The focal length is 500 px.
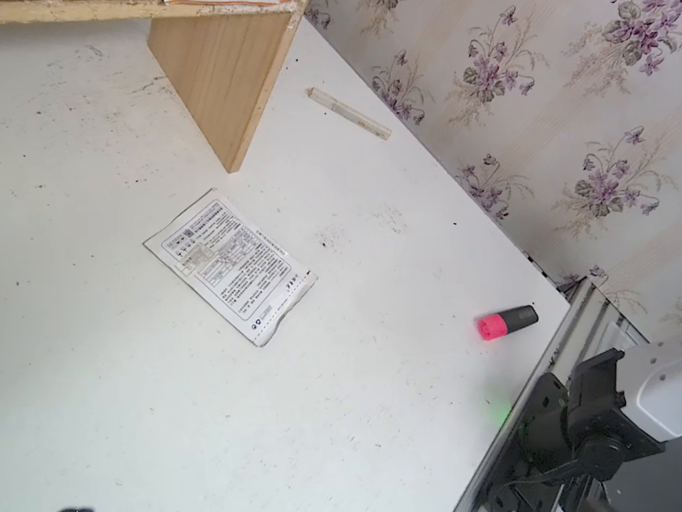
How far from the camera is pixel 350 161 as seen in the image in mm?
671

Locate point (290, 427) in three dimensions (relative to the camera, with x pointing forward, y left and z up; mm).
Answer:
(450, 46, -144)

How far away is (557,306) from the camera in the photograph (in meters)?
0.716

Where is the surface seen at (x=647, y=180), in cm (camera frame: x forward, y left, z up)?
(69.2, -42.6, 9.8)

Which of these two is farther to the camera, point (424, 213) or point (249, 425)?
point (424, 213)

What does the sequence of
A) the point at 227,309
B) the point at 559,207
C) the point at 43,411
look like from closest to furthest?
the point at 43,411 → the point at 227,309 → the point at 559,207

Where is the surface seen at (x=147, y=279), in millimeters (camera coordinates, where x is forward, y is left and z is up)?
(459, 179, -20)

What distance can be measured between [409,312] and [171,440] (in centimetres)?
29.2

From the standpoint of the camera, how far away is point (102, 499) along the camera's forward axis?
36.1cm

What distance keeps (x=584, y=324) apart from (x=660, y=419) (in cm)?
32.5

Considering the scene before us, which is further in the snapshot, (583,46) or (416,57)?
(416,57)

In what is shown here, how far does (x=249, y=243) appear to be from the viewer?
1.730ft

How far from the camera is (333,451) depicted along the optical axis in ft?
1.501

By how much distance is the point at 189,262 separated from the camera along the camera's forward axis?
0.484m

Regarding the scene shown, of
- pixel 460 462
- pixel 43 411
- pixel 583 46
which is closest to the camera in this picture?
pixel 43 411

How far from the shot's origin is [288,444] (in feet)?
1.448

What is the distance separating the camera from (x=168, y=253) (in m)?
0.480

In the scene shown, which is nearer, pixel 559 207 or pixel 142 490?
pixel 142 490

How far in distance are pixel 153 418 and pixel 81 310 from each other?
10.6 centimetres

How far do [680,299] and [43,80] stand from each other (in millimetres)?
866

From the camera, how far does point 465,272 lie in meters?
0.661

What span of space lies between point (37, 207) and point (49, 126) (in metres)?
0.095

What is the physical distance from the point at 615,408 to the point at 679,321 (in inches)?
16.45
